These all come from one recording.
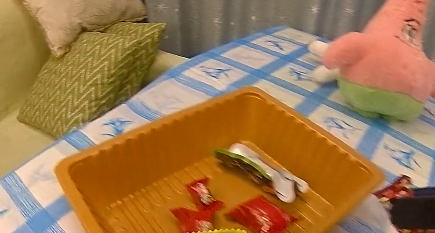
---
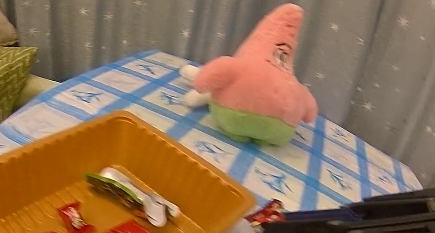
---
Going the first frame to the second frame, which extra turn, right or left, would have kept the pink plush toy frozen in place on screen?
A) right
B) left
B
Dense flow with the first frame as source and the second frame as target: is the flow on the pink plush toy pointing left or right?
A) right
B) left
B
